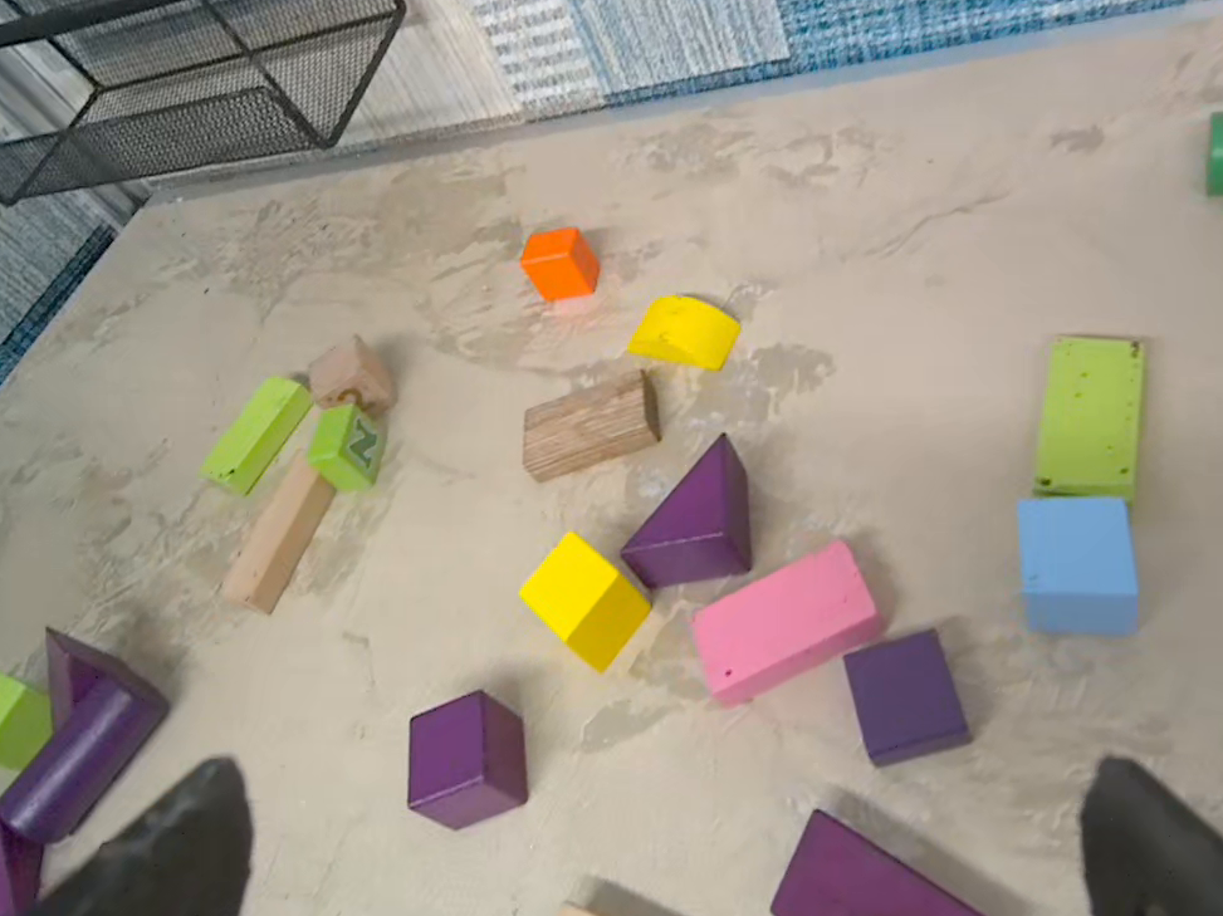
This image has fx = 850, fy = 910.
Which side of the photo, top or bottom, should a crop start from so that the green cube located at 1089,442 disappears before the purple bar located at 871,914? Top
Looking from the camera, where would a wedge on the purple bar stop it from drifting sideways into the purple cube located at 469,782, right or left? Left
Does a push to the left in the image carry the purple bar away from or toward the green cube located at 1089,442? Away from
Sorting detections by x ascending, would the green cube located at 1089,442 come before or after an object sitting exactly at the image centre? After
